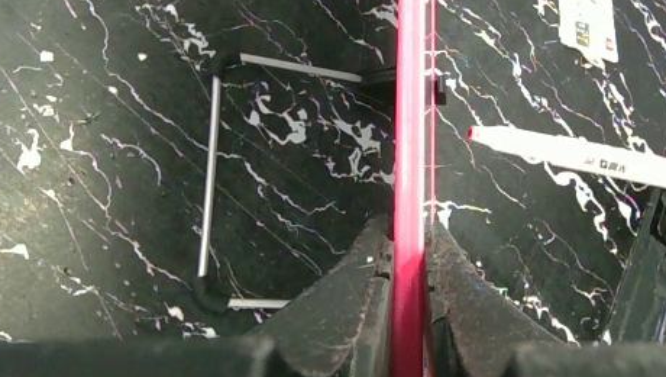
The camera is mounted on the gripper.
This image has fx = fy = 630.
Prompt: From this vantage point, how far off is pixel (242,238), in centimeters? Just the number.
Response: 38.2

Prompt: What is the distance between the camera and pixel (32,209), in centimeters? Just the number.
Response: 33.4

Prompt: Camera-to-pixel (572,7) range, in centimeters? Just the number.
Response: 58.4

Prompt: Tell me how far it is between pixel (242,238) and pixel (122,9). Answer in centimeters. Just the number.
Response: 14.9

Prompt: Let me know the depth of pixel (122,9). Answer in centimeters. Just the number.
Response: 37.3

